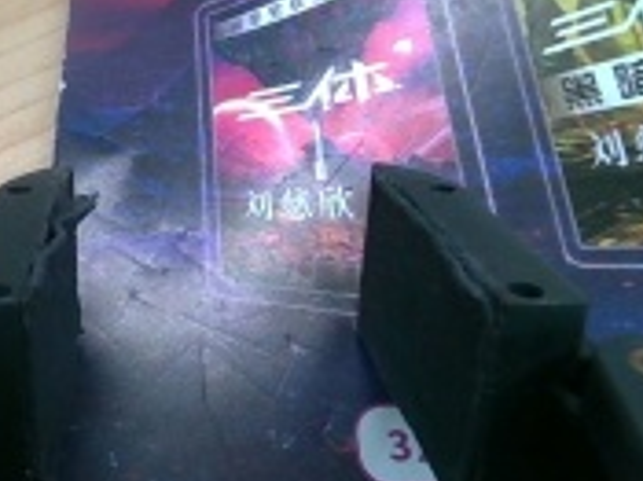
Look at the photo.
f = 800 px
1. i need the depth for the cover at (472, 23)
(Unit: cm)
12.4 cm.
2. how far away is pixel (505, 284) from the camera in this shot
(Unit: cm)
7.2 cm.
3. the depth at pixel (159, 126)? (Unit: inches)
5.0 in.
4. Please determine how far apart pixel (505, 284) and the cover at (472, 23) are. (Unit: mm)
63 mm.
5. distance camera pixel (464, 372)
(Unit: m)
0.075 m.
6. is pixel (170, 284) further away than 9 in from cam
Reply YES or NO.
NO.
